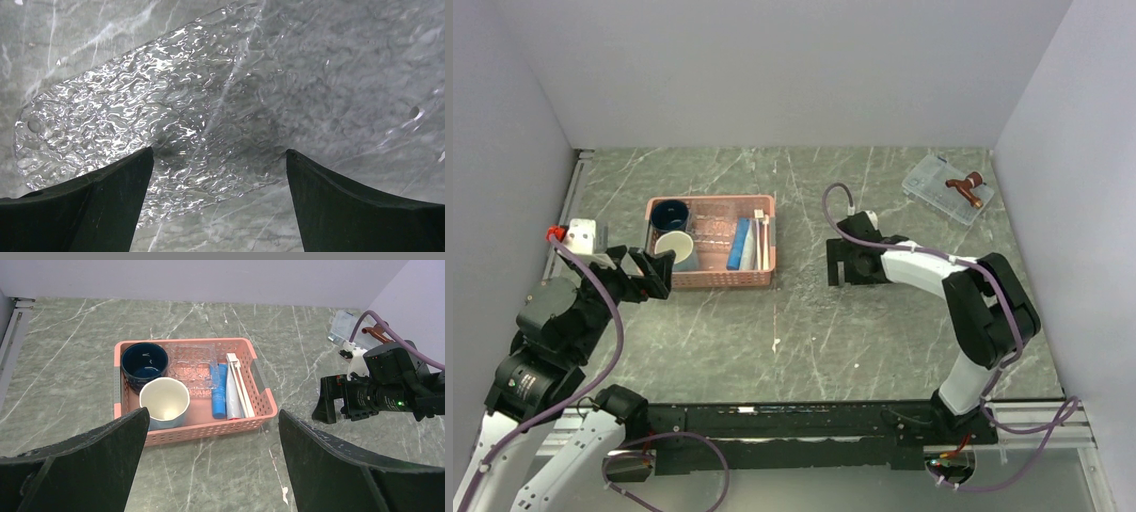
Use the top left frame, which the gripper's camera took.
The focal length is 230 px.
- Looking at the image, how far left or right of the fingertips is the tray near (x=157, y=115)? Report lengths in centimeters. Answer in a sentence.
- Centering the tool tip on the tray near (x=157, y=115) calls for a sideways translation of 3.9 cm left.
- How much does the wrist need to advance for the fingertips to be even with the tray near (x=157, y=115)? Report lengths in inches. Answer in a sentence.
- The approach-axis offset between the TCP and the tray near (x=157, y=115) is 0.7 in.
